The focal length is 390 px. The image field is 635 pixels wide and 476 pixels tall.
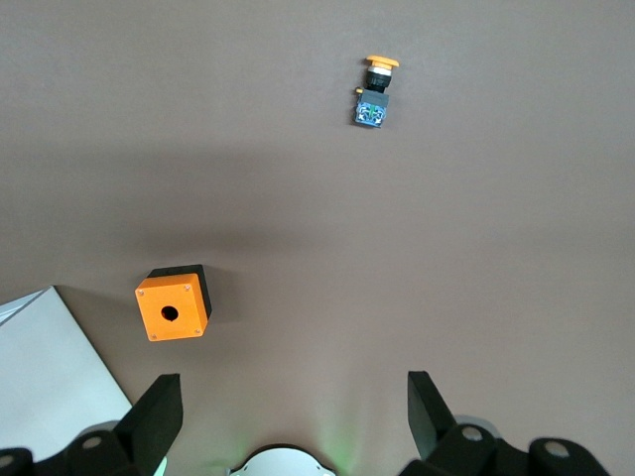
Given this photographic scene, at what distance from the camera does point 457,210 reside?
53.1 cm

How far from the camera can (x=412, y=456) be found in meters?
0.69

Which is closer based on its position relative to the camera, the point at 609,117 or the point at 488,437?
the point at 488,437

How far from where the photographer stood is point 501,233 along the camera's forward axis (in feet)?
1.79

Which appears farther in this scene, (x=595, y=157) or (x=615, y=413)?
(x=615, y=413)

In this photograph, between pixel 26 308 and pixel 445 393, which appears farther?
pixel 445 393

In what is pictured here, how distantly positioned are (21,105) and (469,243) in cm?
60.4

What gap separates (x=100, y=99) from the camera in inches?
18.09

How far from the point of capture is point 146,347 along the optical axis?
1.902 ft

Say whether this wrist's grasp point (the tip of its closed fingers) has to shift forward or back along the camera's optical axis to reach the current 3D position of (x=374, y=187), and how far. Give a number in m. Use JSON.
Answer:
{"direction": "forward", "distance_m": 0.351}

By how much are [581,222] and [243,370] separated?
55.1 centimetres

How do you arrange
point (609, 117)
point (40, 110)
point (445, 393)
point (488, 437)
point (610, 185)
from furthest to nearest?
point (445, 393)
point (610, 185)
point (609, 117)
point (40, 110)
point (488, 437)

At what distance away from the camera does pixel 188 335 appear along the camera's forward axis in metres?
0.50

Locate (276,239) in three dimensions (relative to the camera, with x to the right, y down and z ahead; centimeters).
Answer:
(-6.0, 0.0, 53.2)

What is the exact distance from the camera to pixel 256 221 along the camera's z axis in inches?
20.54

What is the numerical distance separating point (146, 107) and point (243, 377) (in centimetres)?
41.6

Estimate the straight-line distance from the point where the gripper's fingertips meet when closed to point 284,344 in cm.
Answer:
44.2

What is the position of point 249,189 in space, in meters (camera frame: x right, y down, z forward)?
(-0.092, -0.065, 0.506)

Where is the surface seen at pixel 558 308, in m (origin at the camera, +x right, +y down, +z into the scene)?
(0.373, 0.108, 0.595)

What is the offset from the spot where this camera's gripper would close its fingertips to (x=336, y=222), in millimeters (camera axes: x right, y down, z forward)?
(34, -83, 364)

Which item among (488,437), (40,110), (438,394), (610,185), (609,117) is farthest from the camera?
(610,185)

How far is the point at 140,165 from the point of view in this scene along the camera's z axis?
48.8cm

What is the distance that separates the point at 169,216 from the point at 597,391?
0.76 metres

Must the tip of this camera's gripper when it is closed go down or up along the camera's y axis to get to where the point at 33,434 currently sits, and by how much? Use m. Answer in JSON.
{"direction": "down", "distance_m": 0.160}

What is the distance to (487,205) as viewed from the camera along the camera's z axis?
53.1 cm

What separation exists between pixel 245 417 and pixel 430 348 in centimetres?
32.5

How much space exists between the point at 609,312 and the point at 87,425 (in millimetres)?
787
